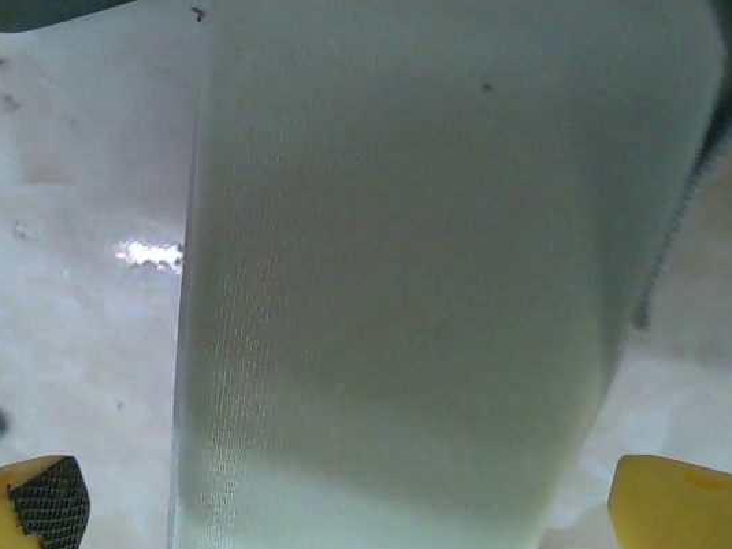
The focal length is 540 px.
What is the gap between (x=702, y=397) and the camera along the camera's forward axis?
0.403 feet

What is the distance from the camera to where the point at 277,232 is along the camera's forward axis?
7.3 centimetres

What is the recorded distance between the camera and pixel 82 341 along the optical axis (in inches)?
5.60

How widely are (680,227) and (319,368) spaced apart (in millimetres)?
81

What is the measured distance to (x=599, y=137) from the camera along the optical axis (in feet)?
0.22

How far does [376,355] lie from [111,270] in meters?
0.09

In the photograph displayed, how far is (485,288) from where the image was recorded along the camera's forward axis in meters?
0.07

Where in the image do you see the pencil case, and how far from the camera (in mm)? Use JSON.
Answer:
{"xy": [427, 260], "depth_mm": 73}

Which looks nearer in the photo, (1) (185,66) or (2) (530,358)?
(2) (530,358)

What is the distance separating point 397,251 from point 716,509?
0.177 feet

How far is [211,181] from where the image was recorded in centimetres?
7.2

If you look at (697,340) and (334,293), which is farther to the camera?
(697,340)

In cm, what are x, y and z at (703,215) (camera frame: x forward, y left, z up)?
(10.9, -6.8, 1.2)

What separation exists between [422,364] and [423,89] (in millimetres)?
38

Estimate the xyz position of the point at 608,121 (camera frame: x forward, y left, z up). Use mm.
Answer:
(68, -30, 19)

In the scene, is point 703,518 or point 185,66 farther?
point 185,66

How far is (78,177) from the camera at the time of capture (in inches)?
4.95

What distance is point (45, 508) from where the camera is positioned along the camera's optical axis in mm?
82
